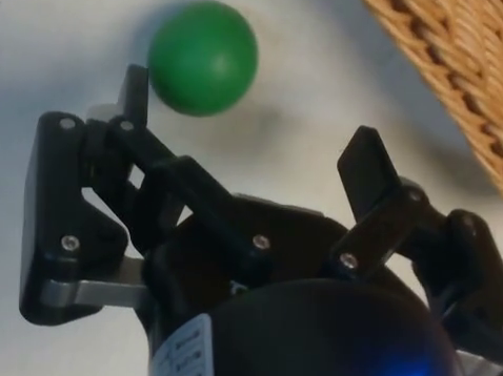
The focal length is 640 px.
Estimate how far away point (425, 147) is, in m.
0.311
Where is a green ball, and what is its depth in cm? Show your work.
Location: (203, 57)
Edges: (161, 100), (244, 18)
Span in the image = √((244 - 161)² + (100 - 18)²) = 117 px
Real span ≈ 4.4 cm
Depth = focal length · real span / span in the image = 640 · 4.4 / 117 = 24.1 cm
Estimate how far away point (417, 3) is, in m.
0.198
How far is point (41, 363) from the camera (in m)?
0.414
